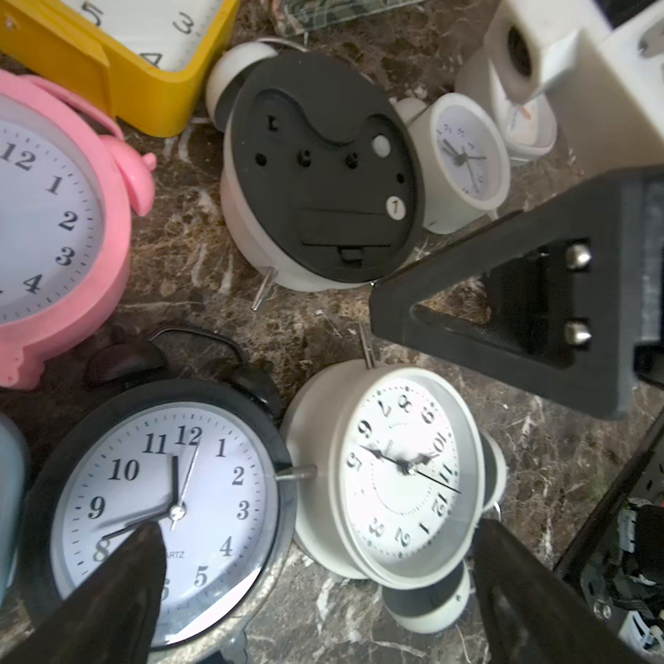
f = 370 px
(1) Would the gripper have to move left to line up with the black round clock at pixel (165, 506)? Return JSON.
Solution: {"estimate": true}
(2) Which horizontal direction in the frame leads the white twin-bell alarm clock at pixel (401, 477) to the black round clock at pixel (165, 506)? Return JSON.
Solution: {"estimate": "left"}
